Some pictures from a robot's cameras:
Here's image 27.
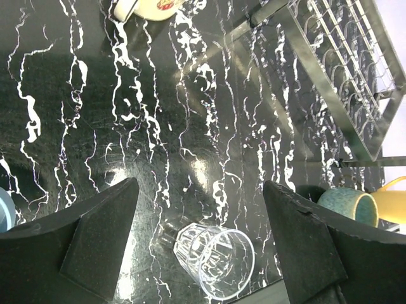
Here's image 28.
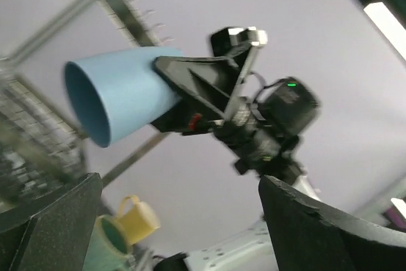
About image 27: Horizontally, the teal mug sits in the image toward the right.
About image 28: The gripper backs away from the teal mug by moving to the right.
